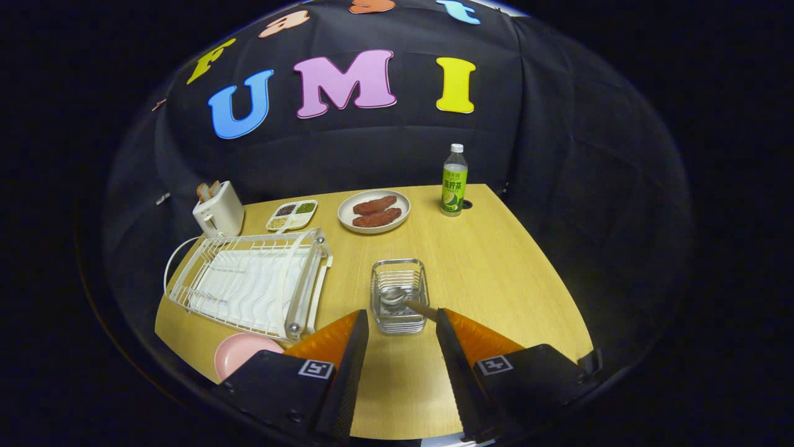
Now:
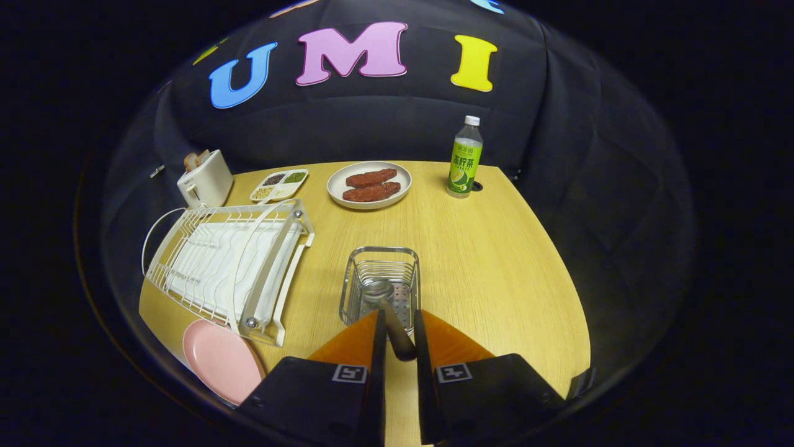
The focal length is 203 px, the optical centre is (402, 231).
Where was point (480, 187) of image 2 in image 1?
[470, 205]
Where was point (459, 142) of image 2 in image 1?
[448, 168]
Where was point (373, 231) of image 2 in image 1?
[383, 251]
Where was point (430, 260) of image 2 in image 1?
[433, 270]
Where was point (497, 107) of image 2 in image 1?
[480, 126]
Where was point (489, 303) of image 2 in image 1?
[485, 299]
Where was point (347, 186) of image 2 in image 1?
[355, 214]
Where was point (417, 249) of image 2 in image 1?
[422, 260]
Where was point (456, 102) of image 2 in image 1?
[442, 127]
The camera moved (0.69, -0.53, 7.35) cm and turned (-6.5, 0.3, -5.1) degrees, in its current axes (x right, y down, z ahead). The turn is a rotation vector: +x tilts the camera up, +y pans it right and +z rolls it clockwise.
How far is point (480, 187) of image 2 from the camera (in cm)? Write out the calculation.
In image 1: (470, 205)
Lens distortion: too large to triangulate
Estimated depth: about 47.2 cm
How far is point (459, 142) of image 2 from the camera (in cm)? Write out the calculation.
In image 1: (448, 168)
Lens distortion: too large to triangulate
Estimated depth: about 35.7 cm
